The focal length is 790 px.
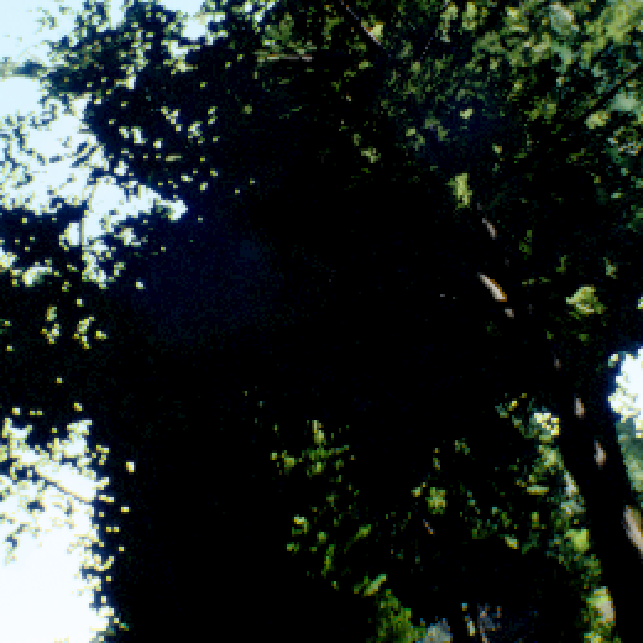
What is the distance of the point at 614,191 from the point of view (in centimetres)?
1844

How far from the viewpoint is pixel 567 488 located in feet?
206

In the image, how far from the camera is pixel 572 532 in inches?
2504

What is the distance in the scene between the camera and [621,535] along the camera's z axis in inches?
534

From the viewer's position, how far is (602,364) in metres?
16.6

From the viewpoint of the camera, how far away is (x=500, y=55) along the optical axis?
1240 cm

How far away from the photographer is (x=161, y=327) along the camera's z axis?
55.5ft
